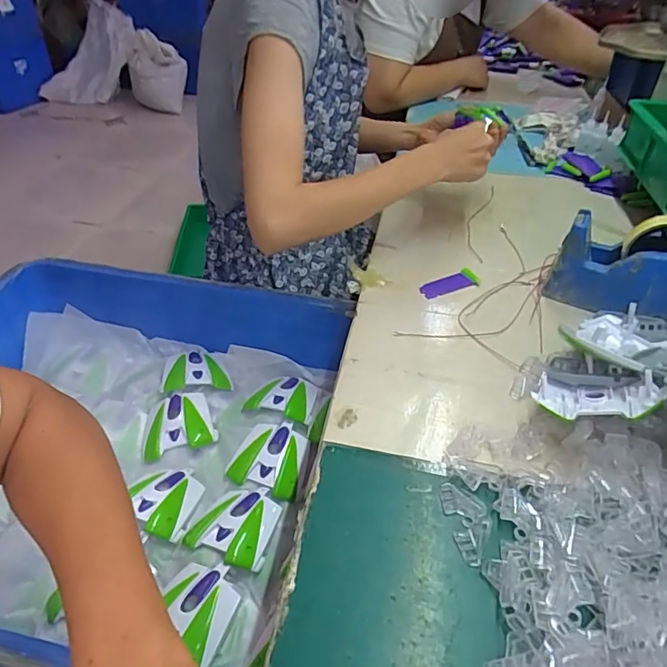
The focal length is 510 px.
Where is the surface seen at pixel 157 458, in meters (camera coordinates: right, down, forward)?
(-0.224, 0.159, 0.649)

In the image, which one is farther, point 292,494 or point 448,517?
point 292,494

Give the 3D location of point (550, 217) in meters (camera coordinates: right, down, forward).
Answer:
(0.323, -0.173, 0.762)

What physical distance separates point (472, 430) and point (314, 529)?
0.164 meters

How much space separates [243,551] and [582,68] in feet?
4.676

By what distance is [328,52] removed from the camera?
66.2 centimetres

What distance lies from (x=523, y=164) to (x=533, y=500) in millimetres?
748

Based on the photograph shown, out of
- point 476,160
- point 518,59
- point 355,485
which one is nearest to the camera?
point 355,485

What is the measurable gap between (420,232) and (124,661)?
2.032ft

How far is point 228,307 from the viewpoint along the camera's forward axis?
2.435 ft

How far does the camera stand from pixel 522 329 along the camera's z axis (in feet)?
1.900

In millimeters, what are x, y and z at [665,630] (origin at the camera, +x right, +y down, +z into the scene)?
(195, 175, 301)

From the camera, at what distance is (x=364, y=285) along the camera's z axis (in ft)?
2.069

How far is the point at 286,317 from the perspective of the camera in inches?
28.50

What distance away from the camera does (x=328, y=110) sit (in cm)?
70.8

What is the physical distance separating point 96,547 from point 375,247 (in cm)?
51.6

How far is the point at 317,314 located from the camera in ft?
2.316

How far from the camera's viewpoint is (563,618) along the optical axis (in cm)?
31.9

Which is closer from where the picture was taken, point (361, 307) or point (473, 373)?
point (473, 373)

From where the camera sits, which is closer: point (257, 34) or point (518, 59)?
point (257, 34)

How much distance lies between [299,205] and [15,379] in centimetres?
33.2

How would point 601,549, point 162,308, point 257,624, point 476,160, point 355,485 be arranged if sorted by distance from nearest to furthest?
point 601,549 < point 355,485 < point 257,624 < point 476,160 < point 162,308

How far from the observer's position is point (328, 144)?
28.81 inches
